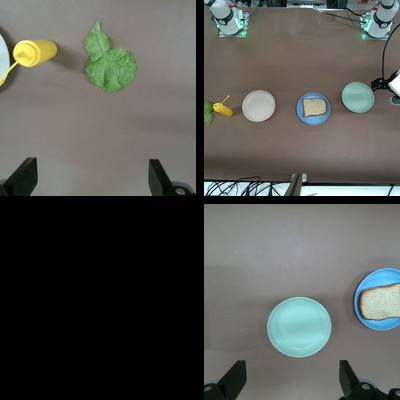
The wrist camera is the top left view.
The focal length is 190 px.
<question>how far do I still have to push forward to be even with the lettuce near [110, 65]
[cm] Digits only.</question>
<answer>32.2</answer>
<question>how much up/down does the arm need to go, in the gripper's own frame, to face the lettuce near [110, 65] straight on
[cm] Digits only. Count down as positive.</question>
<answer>-9.4</answer>
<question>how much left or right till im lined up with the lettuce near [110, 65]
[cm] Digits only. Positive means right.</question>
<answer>+2.1</answer>
